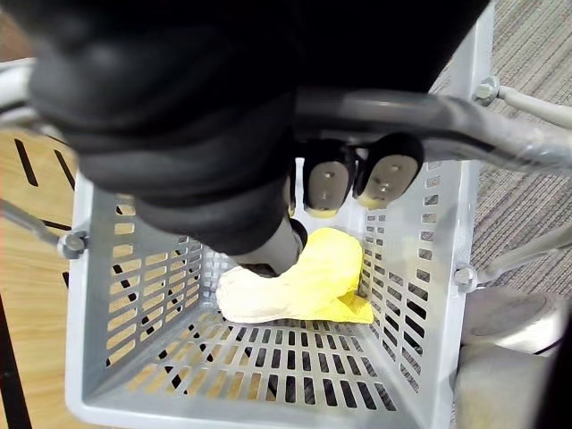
Operator: Distance of point 391,253 from the lens? No need to be exact. Say it as you would aloud.
Robot: twenty-nine centimetres
Operator: Please tell me whether point 512,124 or point 211,348 is farther from the camera.
Robot: point 211,348
Operator: At what distance from the camera does point 341,125 appear? No need to be exact. Say it as you would aloud.
Robot: eight centimetres
Operator: Camera-wise, point 363,155 or point 98,279, which is closer?
Robot: point 363,155
